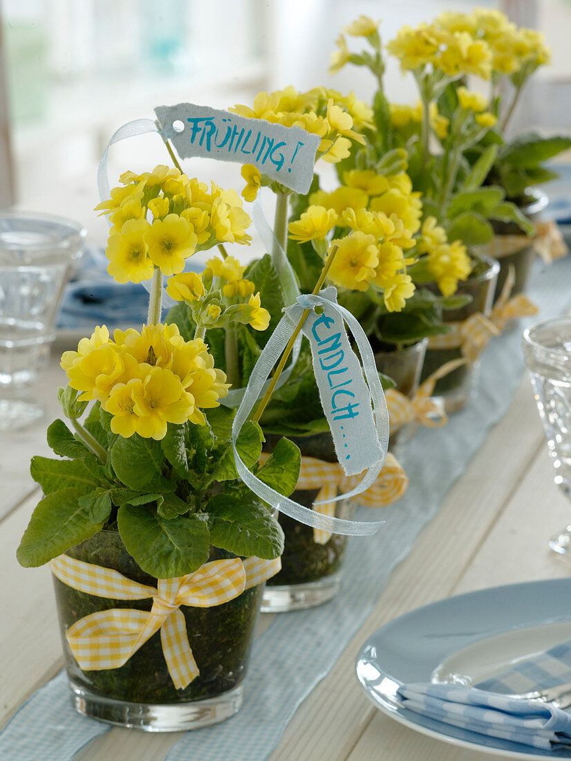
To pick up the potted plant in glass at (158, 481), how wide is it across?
11.0 cm
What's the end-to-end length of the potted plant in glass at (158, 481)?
23.9 cm
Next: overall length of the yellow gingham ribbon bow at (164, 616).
9.4 cm
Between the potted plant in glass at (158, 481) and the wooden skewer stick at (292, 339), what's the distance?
8.5 cm
